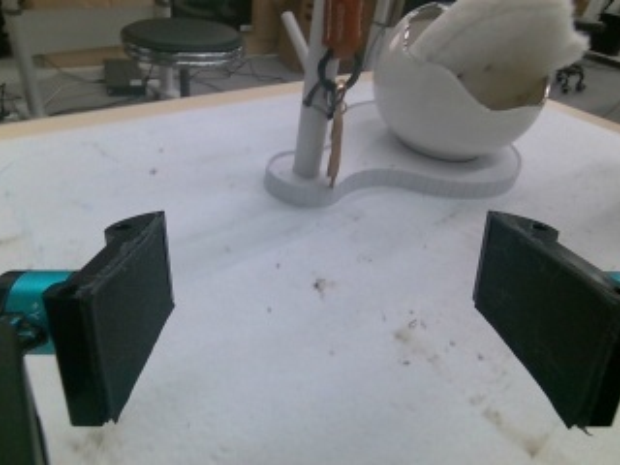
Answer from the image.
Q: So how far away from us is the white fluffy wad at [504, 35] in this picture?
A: 28.4 cm.
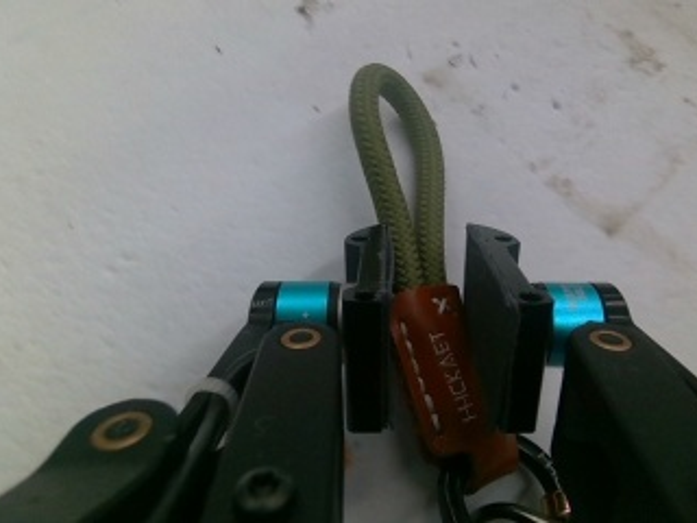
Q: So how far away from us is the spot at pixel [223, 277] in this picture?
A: 11.6 cm.
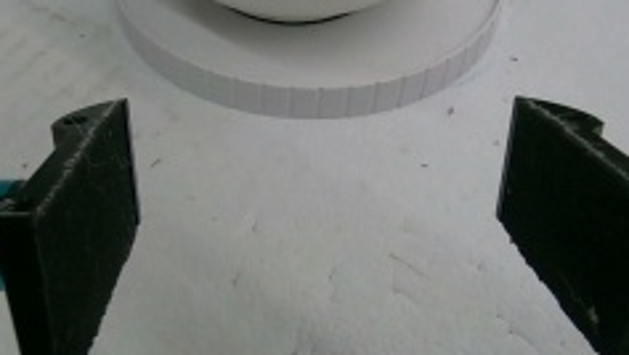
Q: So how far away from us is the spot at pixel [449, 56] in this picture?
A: 21.7 cm.
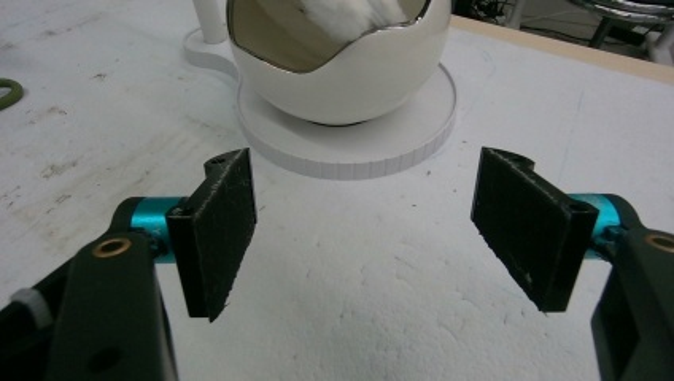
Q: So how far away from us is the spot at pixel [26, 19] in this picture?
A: 37.9 cm.
